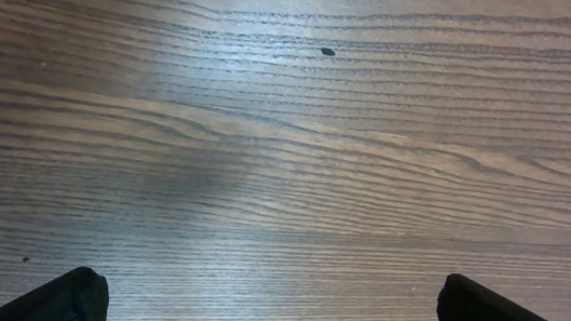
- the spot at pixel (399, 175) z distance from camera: 25 cm
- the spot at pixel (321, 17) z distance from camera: 20 cm
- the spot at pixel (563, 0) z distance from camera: 25 cm
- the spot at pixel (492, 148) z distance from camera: 27 cm
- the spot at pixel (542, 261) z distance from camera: 33 cm
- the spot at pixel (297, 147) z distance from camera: 22 cm
